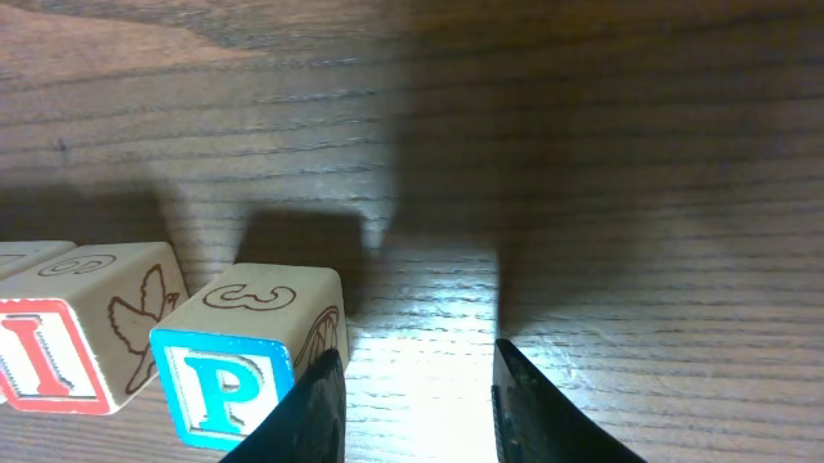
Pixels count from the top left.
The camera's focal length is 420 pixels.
How far sideways must you move the gripper to be aligned with the cube located at (238, 342), in centimeters?
Answer:
3.2 centimeters to the left.
